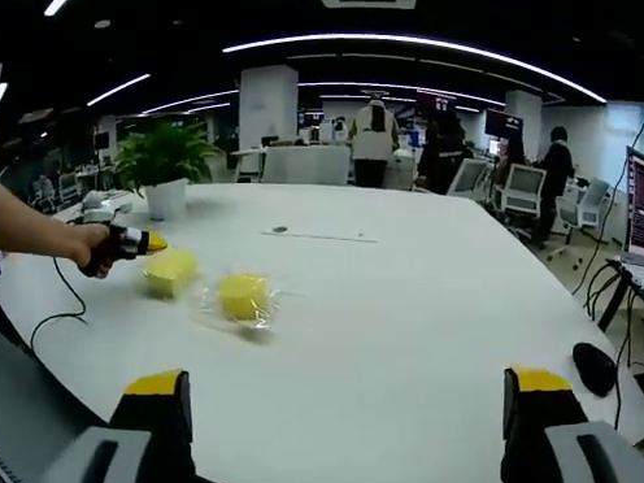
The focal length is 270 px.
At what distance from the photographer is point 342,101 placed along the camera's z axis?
5.010 metres

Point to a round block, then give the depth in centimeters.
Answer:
(243, 296), 37.4 centimeters

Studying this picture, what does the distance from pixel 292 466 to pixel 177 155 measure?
0.848 meters

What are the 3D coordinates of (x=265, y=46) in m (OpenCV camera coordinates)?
(-1.054, -3.379, 3.791)

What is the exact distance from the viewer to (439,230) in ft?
2.308

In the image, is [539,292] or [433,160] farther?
[433,160]

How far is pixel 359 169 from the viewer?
269.2 cm

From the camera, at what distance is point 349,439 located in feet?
0.679

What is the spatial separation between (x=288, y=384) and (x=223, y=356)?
0.313 ft

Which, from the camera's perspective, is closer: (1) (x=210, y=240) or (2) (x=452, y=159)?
(1) (x=210, y=240)

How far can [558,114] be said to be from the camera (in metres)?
3.254

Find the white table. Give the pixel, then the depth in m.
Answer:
(422,336), 0.335 m

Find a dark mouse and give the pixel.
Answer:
(594, 365)

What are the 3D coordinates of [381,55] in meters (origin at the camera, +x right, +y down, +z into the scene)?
(0.931, -3.236, 3.851)

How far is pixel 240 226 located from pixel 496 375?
67.8 centimetres

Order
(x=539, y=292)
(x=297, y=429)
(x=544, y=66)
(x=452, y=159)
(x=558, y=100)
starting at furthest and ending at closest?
(x=558, y=100)
(x=544, y=66)
(x=452, y=159)
(x=539, y=292)
(x=297, y=429)

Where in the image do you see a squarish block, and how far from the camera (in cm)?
(170, 272), 42.4 cm

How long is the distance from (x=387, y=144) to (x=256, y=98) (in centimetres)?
335.0

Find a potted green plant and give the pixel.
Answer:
(165,168)

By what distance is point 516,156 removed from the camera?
8.408ft

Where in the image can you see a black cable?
[48,318]

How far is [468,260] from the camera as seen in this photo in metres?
0.538

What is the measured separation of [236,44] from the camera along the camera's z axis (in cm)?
344.3
